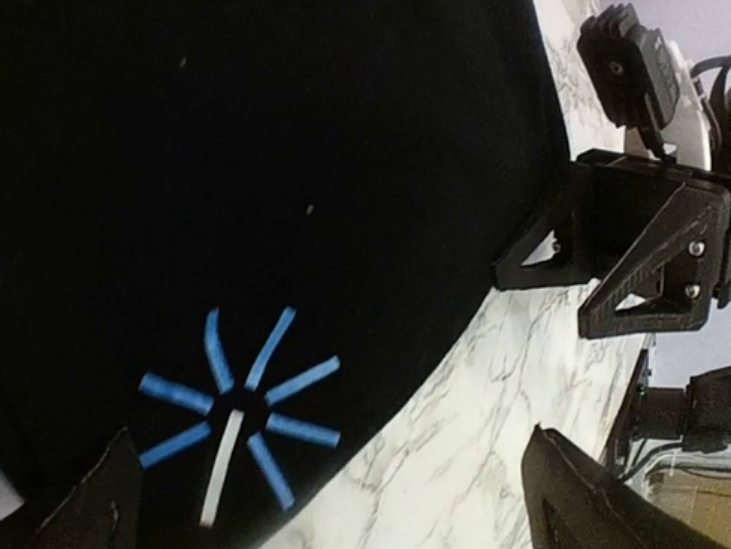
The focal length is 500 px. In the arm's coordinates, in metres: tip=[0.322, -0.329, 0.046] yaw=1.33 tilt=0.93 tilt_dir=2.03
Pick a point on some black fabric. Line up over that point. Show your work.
Black fabric: at (165, 81)
Spot straight below the gripper: (233, 429)
Offset right in the image ≈ -0.018 m
Offset up in the image ≈ 0.085 m
Image right, in the arm's axes = (cos(yaw), sin(yaw)) = (cos(1.33), sin(1.33)) = (0.238, 0.971)
Image up, in the arm's axes = (-sin(yaw), cos(yaw)) = (-0.971, 0.238)
Move = offset right × image right + offset up × image up = -0.018 × (0.238, 0.971) + 0.085 × (-0.971, 0.238) = (-0.087, 0.003) m
Target = tip + move = (0.322, -0.329) + (-0.087, 0.003) = (0.235, -0.326) m
Length of the move = √((-0.087)² + 0.003²) = 0.087 m
Lined up before the move (within 0.02 m)? 0.087 ≥ 0.02, so no
